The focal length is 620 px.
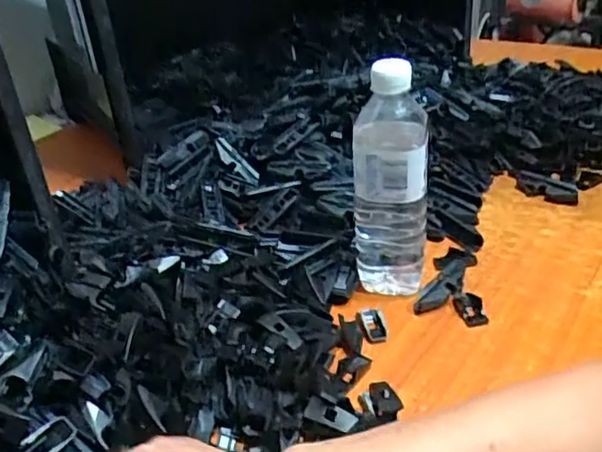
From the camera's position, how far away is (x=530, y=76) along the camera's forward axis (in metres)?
1.016

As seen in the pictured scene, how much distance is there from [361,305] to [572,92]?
22.64 inches

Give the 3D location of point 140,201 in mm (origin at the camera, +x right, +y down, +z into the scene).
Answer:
(-189, -29, 728)

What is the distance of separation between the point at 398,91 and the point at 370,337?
8.24 inches

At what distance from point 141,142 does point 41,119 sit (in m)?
0.394

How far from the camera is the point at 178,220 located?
2.237ft

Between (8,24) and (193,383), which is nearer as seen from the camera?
(193,383)

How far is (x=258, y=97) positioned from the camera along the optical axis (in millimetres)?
970

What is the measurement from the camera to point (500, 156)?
76.5 cm

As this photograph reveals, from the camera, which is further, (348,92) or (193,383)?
(348,92)

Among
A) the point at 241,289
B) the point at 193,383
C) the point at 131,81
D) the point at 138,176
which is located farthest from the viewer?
the point at 131,81

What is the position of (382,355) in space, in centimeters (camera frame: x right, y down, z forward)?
(6.8, 10.8, 51.9)

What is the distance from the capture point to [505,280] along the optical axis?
0.591m

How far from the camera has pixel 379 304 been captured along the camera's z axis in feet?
1.874

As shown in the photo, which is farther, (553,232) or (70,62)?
(70,62)

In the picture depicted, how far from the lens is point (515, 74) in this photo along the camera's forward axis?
1034 millimetres

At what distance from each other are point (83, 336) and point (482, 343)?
31.8 centimetres

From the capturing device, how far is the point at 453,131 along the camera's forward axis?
0.798 meters

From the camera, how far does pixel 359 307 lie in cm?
57.6

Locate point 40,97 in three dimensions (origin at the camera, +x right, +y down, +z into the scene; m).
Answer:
(-0.460, -0.227, 1.091)

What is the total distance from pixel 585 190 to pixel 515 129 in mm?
119

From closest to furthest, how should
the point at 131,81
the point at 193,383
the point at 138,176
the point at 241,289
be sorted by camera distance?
the point at 193,383 → the point at 241,289 → the point at 138,176 → the point at 131,81

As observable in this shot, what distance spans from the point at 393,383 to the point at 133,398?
0.199 metres
